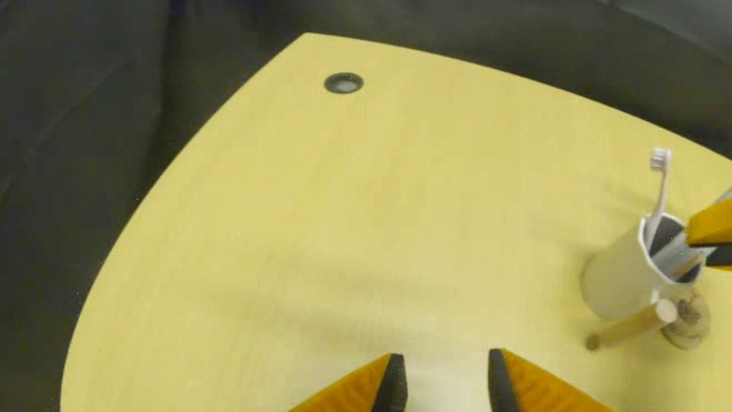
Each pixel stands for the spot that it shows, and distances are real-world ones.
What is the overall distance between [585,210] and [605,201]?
4.5 cm

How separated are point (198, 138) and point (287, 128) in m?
0.124

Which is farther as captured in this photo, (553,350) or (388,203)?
(388,203)

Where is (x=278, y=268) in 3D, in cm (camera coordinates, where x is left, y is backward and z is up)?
(8.5, -32.8, -6.6)

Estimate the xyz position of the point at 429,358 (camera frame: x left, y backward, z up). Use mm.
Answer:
(-49, -277, -149)

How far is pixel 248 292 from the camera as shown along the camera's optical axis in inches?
12.28

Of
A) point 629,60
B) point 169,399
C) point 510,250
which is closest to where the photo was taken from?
point 169,399

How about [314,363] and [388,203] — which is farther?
[388,203]

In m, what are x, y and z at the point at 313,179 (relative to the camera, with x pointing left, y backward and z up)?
(0.059, -0.393, 0.033)

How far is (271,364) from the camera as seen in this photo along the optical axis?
0.890 ft

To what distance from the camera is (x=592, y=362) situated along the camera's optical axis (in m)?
0.263

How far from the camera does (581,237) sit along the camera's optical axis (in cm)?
35.7

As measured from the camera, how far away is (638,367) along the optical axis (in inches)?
9.90

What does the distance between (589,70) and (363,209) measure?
0.529 m

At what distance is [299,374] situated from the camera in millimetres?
265

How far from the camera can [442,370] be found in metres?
0.269

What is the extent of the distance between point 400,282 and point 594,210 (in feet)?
0.891

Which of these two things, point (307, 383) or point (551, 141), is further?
point (551, 141)

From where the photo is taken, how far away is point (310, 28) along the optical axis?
2.105 feet

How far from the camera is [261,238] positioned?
0.346 metres

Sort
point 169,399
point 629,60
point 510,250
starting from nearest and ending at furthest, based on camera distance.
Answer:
point 169,399
point 510,250
point 629,60

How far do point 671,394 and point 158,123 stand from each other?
110.7 centimetres

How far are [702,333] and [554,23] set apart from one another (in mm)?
607
